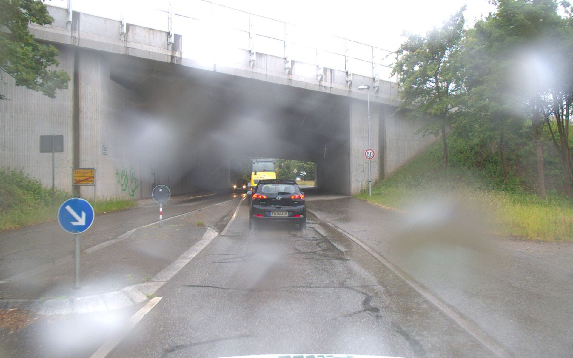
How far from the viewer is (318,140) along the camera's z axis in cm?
6158

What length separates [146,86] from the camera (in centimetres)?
3029

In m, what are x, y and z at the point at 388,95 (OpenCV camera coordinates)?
(7.12, -5.60, 35.15)

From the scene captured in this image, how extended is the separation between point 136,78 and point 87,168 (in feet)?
21.0

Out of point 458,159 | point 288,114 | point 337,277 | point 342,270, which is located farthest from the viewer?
point 288,114

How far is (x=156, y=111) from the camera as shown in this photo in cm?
3493

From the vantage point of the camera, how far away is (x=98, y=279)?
228 inches

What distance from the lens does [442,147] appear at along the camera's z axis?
35.6m

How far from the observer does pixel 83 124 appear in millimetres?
24309

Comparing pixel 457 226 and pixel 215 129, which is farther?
pixel 215 129

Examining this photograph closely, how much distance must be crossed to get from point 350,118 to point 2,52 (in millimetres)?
24962

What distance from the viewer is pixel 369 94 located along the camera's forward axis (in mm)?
34149

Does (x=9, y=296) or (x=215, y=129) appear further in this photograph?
(x=215, y=129)

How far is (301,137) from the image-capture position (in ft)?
197

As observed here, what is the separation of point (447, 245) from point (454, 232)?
2.44m

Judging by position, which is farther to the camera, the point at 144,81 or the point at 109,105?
the point at 144,81

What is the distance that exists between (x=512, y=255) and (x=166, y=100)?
1172 inches

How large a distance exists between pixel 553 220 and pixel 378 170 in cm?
2293

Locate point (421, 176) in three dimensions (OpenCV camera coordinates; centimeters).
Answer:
(871, 4, 3218)

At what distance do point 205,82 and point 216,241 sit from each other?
19228mm

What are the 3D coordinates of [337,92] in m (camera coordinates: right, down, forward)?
(3.16, -5.36, 32.54)

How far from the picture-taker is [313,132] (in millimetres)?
51299

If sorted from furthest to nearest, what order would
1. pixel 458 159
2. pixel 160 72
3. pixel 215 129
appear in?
pixel 215 129
pixel 458 159
pixel 160 72
